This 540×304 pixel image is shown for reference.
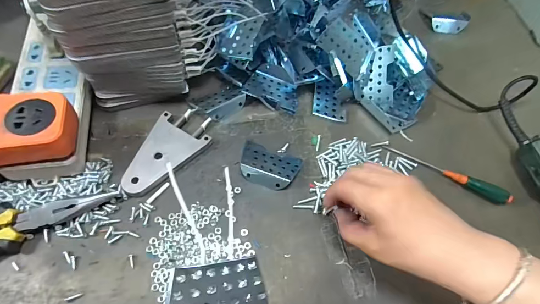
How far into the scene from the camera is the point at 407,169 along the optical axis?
37.8 cm

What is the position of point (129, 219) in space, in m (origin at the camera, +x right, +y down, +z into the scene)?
(-0.146, 0.070, 0.321)

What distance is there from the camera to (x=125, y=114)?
15.45 inches

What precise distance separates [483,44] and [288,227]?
43.2 cm

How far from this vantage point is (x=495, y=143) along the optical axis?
0.416 m

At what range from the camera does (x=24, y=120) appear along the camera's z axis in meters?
0.291

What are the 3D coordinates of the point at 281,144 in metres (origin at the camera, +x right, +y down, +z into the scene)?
(0.014, -0.008, 0.379)

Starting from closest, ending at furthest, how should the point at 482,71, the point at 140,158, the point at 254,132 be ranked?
the point at 140,158, the point at 254,132, the point at 482,71

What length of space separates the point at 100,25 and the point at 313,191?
10.53 inches

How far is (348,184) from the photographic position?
0.274 m

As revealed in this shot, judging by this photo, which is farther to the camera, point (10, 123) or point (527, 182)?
point (527, 182)

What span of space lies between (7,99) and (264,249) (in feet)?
0.954

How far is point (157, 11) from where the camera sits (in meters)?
0.298

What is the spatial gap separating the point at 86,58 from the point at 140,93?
0.240 feet

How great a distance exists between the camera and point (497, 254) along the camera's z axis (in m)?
0.232

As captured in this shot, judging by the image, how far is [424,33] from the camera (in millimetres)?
514

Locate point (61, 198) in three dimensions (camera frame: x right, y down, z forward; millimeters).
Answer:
(-214, 48, 318)

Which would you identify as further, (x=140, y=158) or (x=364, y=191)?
(x=140, y=158)

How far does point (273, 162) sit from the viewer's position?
1.174ft

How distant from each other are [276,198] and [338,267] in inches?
3.78

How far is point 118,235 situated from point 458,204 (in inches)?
14.89

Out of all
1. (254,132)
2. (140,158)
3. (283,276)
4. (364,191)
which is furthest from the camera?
(254,132)
